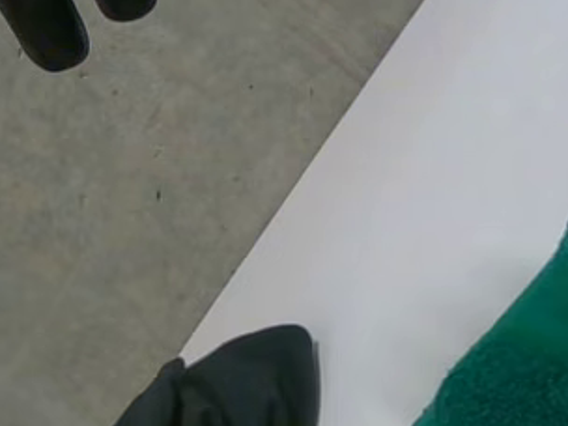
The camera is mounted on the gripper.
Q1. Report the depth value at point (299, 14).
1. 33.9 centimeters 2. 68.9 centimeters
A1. 2

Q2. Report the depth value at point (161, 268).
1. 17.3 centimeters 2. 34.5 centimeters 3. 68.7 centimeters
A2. 3

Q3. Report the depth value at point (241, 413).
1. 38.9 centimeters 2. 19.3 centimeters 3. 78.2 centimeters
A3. 1

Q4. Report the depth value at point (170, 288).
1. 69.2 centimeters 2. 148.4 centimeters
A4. 1

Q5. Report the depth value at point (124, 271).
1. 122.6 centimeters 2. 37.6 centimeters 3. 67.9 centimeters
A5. 3

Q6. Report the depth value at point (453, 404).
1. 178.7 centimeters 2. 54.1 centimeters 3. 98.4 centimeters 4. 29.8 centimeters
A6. 4

